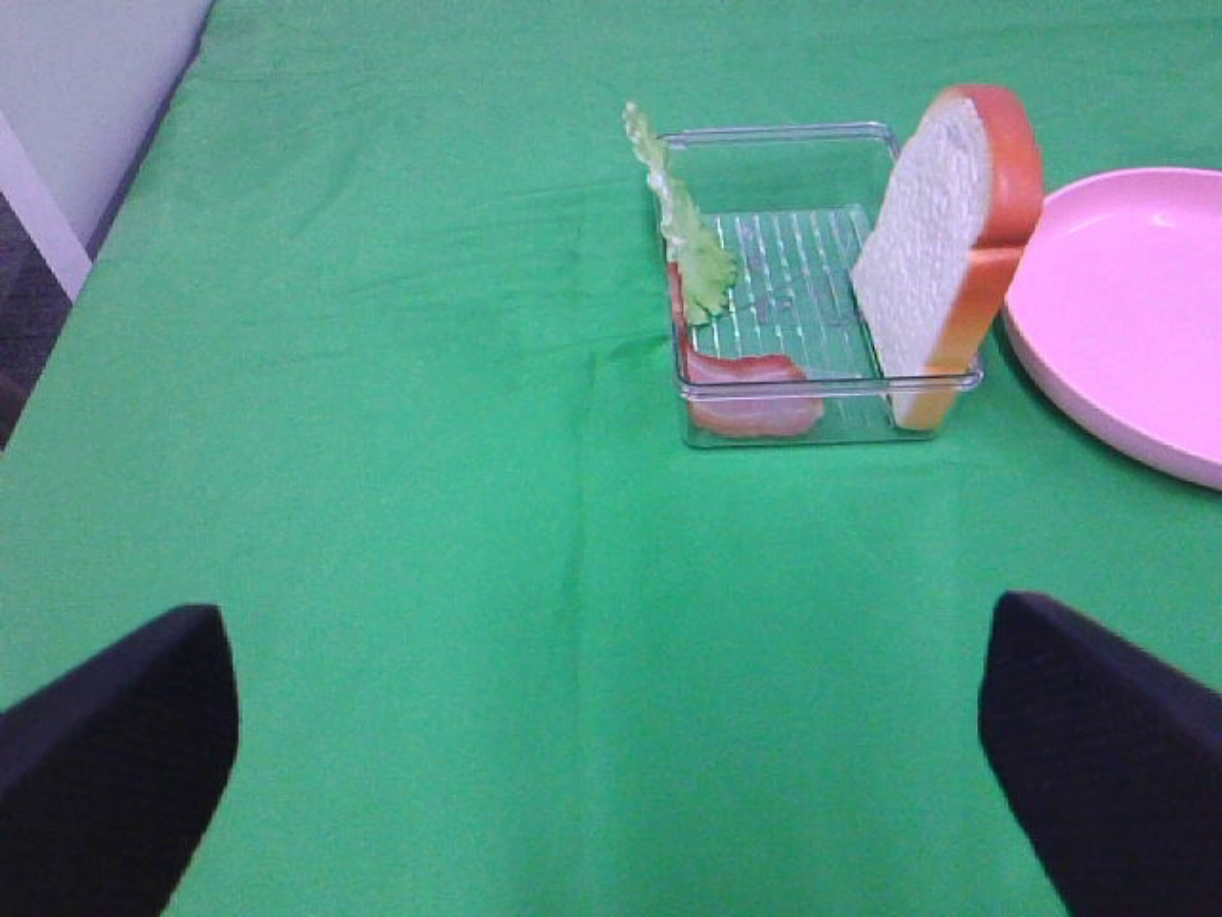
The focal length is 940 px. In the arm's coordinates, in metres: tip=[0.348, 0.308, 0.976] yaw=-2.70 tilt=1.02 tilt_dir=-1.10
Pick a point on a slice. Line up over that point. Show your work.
Slice: at (936, 266)
Spot straight below the gripper: below the picture
Offset right in the picture ≈ 0.137 m
Offset up in the picture ≈ 0.247 m
Picture right, in the arm's axes = (cos(yaw), sin(yaw)) = (cos(-2.70), sin(-2.70)) = (-0.904, -0.427)
Picture up, in the arm's axes = (-sin(yaw), cos(yaw)) = (0.427, -0.904)
Move = offset right × picture right + offset up × picture up = 0.137 × (-0.904, -0.427) + 0.247 × (0.427, -0.904) = (-0.018, -0.282) m
New position = tip + move = (0.348, 0.308) + (-0.018, -0.282) = (0.330, 0.026) m
Length of the move = √((-0.018)² + (-0.282)²) = 0.283 m
Already lined up (within 0.02 m)? 0.283 ≥ 0.02, so no
